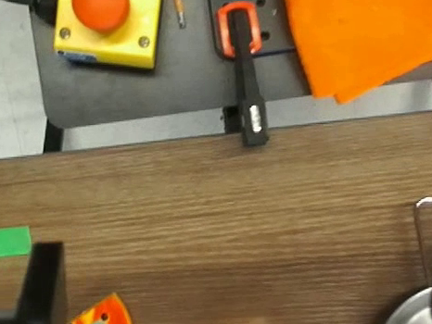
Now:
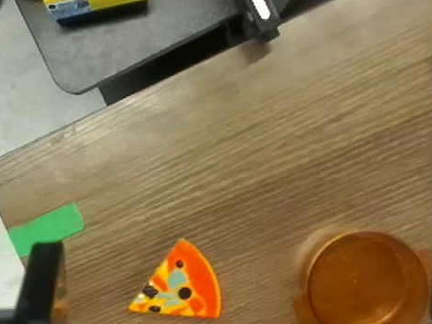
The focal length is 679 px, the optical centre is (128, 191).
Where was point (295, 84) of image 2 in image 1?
[265, 188]
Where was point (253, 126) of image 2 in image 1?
[214, 213]
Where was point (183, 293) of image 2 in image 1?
out of view
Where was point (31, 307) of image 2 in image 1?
on the gripper
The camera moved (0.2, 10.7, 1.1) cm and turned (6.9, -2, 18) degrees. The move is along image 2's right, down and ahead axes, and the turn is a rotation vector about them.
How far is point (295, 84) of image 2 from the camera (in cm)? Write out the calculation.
Same point in image 1: (265, 188)
Lens distortion: small
Corrected for the turn = (265, 188) rotated by (-6.9, 2, -18) degrees = (295, 223)
Parallax in y = 223 - 84 = 139 px
Pixels from centre = 223 - 191 = 32 px
Depth = (focal length · move down - pixels from centre · move ahead) / parallax = (679 · 10.7 - 32 · 1.1) / 139 = (7265.3 - 35.2) / 139 = 7230.1 / 139 = 52.0 cm
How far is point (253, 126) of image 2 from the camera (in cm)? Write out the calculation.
Same point in image 1: (214, 213)
Lens distortion: small
Corrected for the turn = (214, 213) rotated by (-6.9, 2, -18) degrees = (254, 263)
Parallax in y = 263 - 126 = 137 px
Pixels from centre = 263 - 191 = 72 px
Depth = (focal length · move down - pixels from centre · move ahead) / parallax = (679 · 10.7 - 72 · 1.1) / 137 = (7265.3 - 79.2) / 137 = 7186.1 / 137 = 52.5 cm
